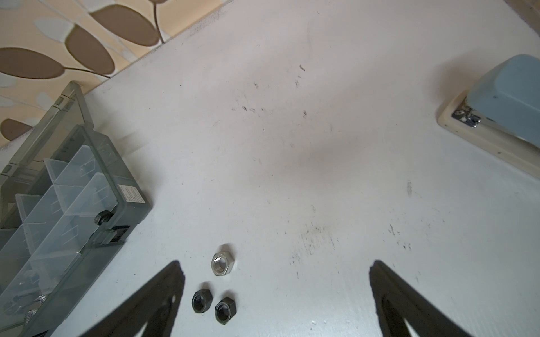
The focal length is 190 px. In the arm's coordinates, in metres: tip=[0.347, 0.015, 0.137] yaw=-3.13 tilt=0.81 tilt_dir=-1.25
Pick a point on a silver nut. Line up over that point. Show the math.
Silver nut: pixel (222, 263)
Where the gripper would land: (310, 248)
Offset right in the image ≈ -0.111 m
Offset up in the image ≈ -0.022 m
Image right, in the arm's axes = (cos(yaw), sin(yaw)) = (cos(-3.13), sin(-3.13)) = (-1.000, -0.012)
Image up, in the arm's axes = (-sin(yaw), cos(yaw)) = (0.012, -1.000)
Move = offset right × image right + offset up × image up = -0.111 × (-1.000, -0.012) + (-0.022) × (0.012, -1.000) = (0.111, 0.023) m
Target = tip + move = (0.347, 0.015) + (0.111, 0.023) = (0.458, 0.038) m
Distance to move = √(0.111² + 0.023²) = 0.113 m
Lined up before the move (within 0.02 m)? 0.113 ≥ 0.02, so no
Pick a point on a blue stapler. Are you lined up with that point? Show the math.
Blue stapler: pixel (492, 115)
Where the gripper would land: (310, 248)
Offset right in the image ≈ 0.156 m
Offset up in the image ≈ 0.101 m
Image right, in the arm's axes = (cos(yaw), sin(yaw)) = (cos(-3.13), sin(-3.13)) = (-1.000, -0.012)
Image up, in the arm's axes = (-sin(yaw), cos(yaw)) = (0.012, -1.000)
Move = offset right × image right + offset up × image up = 0.156 × (-1.000, -0.012) + 0.101 × (0.012, -1.000) = (-0.155, -0.103) m
Target = tip + move = (0.347, 0.015) + (-0.155, -0.103) = (0.192, -0.088) m
Distance to move = √((-0.155)² + (-0.103)²) = 0.186 m
Lined up (within 0.02 m)? 0.186 ≥ 0.02, so no
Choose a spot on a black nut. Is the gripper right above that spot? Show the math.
Black nut: pixel (201, 301)
Where the gripper would land: (310, 248)
Offset right in the image ≈ -0.136 m
Offset up in the image ≈ -0.061 m
Image right, in the arm's axes = (cos(yaw), sin(yaw)) = (cos(-3.13), sin(-3.13)) = (-1.000, -0.012)
Image up, in the arm's axes = (-sin(yaw), cos(yaw)) = (0.012, -1.000)
Move = offset right × image right + offset up × image up = -0.136 × (-1.000, -0.012) + (-0.061) × (0.012, -1.000) = (0.135, 0.063) m
Target = tip + move = (0.347, 0.015) + (0.135, 0.063) = (0.482, 0.078) m
Distance to move = √(0.135² + 0.063²) = 0.149 m
Lined up (within 0.02 m)? 0.149 ≥ 0.02, so no
